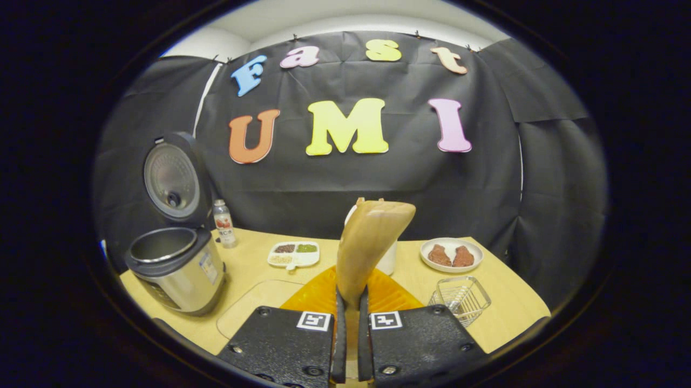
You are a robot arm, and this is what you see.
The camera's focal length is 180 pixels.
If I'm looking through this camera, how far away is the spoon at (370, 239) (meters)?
0.082
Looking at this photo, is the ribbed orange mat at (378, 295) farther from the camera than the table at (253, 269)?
no
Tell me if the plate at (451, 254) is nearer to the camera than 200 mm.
no
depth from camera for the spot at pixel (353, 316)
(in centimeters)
7.9
